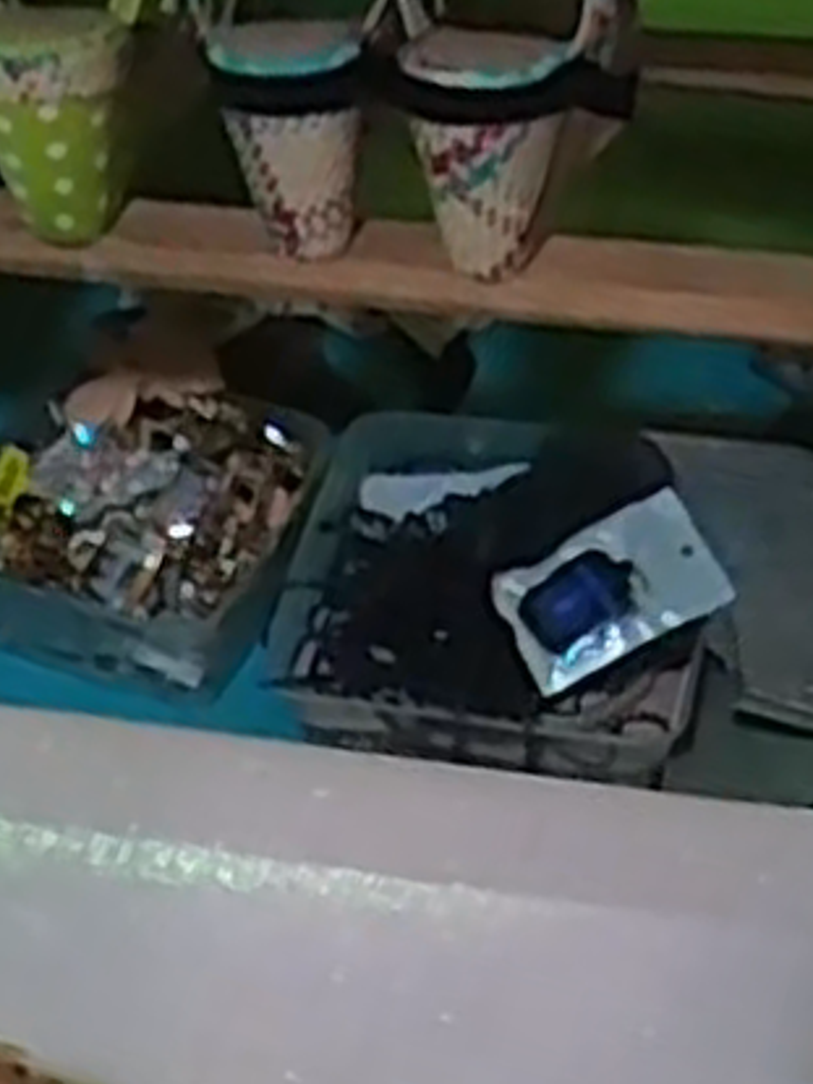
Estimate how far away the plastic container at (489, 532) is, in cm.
88.2
